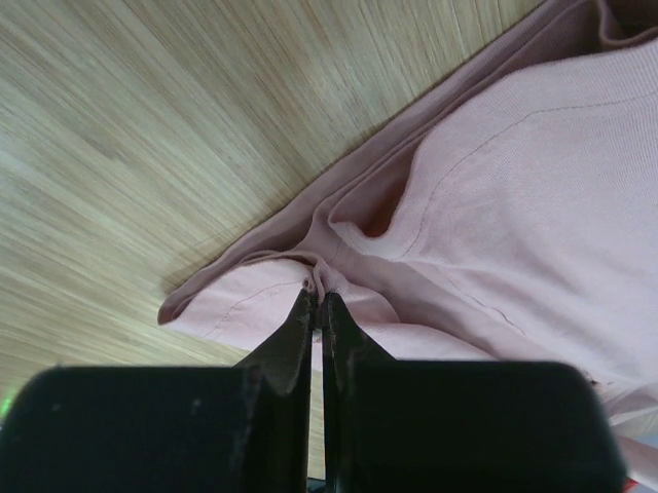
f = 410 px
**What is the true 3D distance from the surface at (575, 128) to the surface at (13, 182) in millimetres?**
183 millimetres

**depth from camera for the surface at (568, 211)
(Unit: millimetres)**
175 millimetres

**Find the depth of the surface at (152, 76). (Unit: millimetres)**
110 millimetres

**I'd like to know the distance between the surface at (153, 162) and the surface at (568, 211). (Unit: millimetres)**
168 millimetres

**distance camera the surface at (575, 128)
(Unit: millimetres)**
130 millimetres

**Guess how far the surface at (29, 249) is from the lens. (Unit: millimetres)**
153 millimetres

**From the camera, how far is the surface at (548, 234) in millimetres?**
186 millimetres

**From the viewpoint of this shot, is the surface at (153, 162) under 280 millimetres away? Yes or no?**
yes

